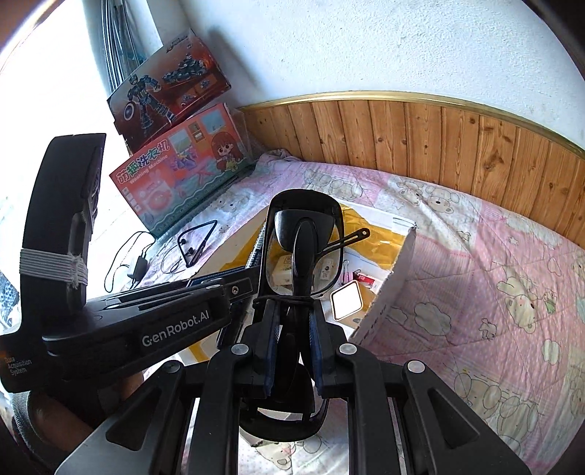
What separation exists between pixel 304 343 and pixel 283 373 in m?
0.019

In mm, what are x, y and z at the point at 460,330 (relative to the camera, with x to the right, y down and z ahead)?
(245, 120, 244)

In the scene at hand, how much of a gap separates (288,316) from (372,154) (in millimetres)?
575

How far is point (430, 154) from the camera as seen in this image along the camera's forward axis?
1.435ft

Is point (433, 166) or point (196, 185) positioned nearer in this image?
point (433, 166)

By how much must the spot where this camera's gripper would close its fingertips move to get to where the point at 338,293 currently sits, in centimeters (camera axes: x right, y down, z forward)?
(6.2, 2.6, 17.4)

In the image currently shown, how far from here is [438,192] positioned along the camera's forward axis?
1.469 ft

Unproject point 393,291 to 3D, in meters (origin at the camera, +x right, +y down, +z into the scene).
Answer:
(0.123, 0.053, 0.252)

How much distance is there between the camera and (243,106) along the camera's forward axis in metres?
0.720

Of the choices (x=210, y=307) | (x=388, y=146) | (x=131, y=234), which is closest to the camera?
(x=210, y=307)

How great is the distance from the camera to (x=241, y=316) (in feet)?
0.495

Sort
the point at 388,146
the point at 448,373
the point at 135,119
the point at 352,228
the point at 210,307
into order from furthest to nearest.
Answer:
the point at 135,119 → the point at 388,146 → the point at 352,228 → the point at 448,373 → the point at 210,307

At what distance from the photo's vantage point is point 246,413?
86 millimetres

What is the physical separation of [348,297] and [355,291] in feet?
0.042

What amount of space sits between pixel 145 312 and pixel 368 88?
1.953ft

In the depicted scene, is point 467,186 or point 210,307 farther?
point 467,186

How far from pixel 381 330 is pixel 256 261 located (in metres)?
0.223

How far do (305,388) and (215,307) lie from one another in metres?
0.059

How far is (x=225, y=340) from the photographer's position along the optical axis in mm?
140

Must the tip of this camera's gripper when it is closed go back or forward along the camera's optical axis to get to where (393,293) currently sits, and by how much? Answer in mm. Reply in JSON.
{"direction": "forward", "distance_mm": 130}

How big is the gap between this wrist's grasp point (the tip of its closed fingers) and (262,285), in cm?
2.5

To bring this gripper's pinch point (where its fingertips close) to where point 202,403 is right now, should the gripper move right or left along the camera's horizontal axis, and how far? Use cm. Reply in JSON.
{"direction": "left", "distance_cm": 2.8}

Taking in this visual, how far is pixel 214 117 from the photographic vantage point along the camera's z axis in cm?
68.2

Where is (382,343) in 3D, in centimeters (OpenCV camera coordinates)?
(12.6, 13.4, 27.8)

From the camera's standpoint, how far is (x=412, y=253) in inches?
10.77

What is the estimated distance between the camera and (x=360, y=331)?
19.5 cm

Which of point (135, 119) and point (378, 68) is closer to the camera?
point (378, 68)
